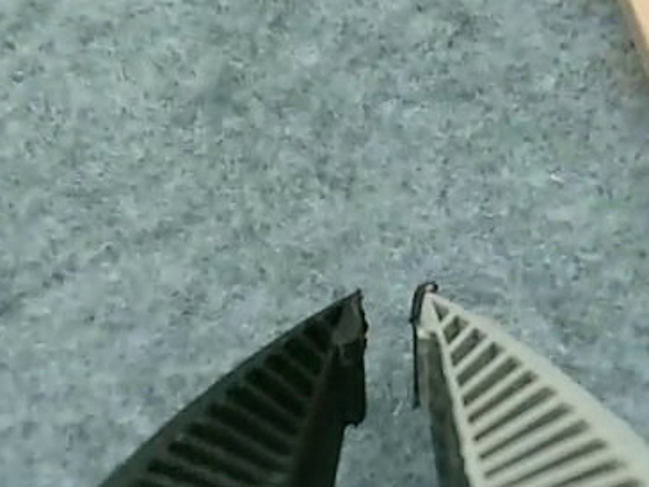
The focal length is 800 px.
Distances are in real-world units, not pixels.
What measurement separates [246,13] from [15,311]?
0.069m

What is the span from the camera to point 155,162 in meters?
0.148

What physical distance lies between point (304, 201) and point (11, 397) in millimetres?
65

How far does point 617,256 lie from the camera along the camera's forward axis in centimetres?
12.7

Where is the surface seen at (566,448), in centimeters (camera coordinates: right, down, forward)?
(2.7, 2.3, 9.0)

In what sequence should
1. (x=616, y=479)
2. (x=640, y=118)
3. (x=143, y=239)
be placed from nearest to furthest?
(x=616, y=479) < (x=640, y=118) < (x=143, y=239)

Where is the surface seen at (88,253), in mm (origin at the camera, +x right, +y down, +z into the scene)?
(-42, 2, 151)

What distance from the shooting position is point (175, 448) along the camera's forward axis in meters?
0.097

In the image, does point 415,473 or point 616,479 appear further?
point 415,473

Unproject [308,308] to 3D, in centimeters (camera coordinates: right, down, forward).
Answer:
(-0.3, 1.1, 14.1)

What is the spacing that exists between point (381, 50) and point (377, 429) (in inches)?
2.55

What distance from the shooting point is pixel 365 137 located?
13.8cm

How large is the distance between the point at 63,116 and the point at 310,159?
0.156 feet

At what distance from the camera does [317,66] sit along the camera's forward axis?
14.0cm

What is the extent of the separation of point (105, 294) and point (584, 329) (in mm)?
84

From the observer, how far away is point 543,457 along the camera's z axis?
0.293ft

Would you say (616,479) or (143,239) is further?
(143,239)

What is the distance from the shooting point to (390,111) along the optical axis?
137 millimetres

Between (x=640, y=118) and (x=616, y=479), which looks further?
(x=640, y=118)

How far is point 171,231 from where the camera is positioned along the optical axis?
14.7cm

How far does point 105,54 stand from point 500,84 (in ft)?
0.236

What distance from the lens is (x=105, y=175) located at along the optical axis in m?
0.150

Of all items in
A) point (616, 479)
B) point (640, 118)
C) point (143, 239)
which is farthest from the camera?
point (143, 239)
